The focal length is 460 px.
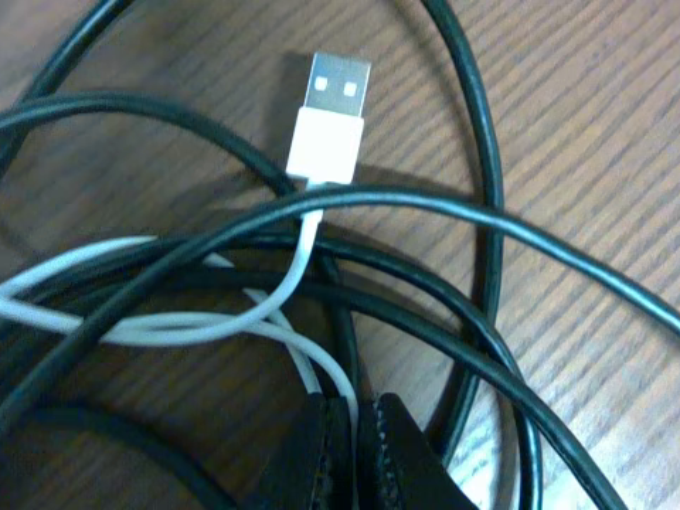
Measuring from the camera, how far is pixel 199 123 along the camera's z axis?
0.348ft

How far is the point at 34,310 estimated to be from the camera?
88 millimetres

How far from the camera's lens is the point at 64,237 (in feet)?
0.34

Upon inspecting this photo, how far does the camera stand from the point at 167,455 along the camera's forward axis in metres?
0.10

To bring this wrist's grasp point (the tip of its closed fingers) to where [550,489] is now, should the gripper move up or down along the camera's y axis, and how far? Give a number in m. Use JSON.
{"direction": "down", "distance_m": 0.020}

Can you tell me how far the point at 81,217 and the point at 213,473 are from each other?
6.4 cm

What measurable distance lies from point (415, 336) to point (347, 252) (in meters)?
0.02

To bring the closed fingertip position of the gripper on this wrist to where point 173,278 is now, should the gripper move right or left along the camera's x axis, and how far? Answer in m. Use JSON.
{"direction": "left", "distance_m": 0.037}

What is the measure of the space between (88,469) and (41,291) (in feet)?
0.13

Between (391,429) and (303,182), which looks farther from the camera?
(303,182)

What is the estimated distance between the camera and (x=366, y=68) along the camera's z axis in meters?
0.10

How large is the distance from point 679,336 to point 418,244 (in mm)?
64

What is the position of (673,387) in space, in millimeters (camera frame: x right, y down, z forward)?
(81, 32, 107)

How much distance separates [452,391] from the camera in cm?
10.4

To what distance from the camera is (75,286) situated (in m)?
0.10

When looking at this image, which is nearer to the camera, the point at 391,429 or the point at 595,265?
the point at 391,429

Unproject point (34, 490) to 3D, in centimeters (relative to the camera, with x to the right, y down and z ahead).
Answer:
(-6.3, 4.9, 9.7)

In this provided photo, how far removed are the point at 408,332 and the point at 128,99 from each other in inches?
3.20

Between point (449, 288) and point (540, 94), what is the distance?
57mm

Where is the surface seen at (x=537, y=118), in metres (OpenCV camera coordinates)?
(0.050, -0.035, 0.114)

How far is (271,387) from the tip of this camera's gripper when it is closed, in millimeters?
19

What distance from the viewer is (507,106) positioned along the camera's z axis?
0.11 m

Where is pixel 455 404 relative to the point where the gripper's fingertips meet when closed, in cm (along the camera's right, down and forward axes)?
(2.4, -0.1, 0.6)

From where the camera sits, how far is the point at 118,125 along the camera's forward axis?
0.353ft

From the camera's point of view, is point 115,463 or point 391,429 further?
point 115,463
